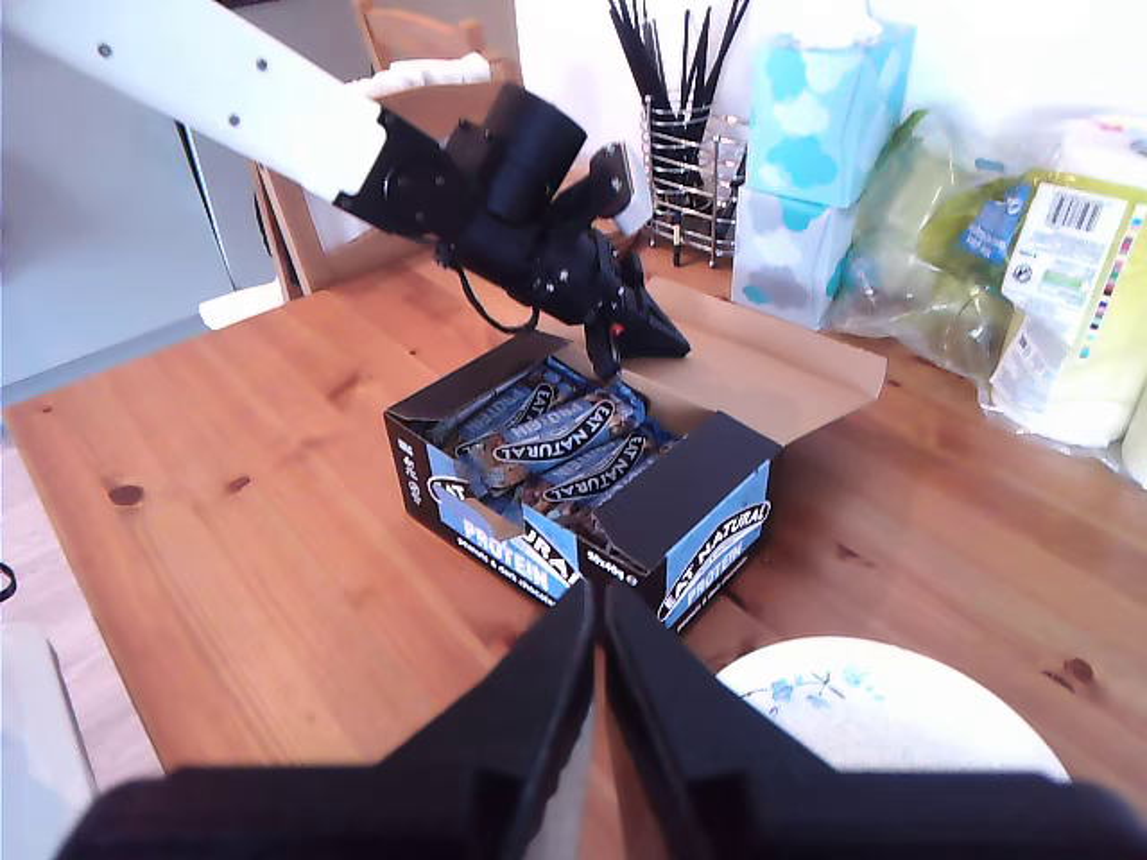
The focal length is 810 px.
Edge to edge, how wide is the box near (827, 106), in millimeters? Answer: Probably around 130 mm.
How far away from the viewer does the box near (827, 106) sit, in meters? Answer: Maybe 0.667 m.
